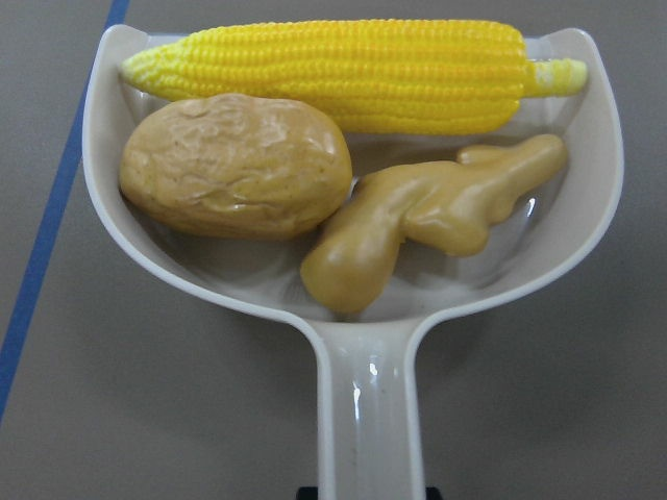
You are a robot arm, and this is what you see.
Along the viewing direction, how far away is the spot at <488, 421>? Measure in cm.
Answer: 21.9 centimeters.
Along the viewing direction, how far away is the spot at <443, 168>? Measure in cm.
Answer: 19.8 centimeters.
Along the viewing direction, how far away is the spot at <406, 289>? Measure in cm.
Answer: 20.7 centimeters.
Along the viewing direction, how far away is the spot at <329, 41>? Measure in cm.
Answer: 19.3 centimeters.
Along the viewing direction, how far away is the spot at <47, 288>? Measure in cm.
Answer: 23.6 centimeters.
Along the viewing direction, how far away is the spot at <340, 377>? Measure in cm.
Answer: 14.5 centimeters.
Camera distance of the spot at <60, 15>? Measure in cm.
Answer: 28.7 centimeters.
Judging from the image, how far is the spot at <406, 289> from the spot at <340, 377>? Measure in cm.
Answer: 7.2 centimeters.
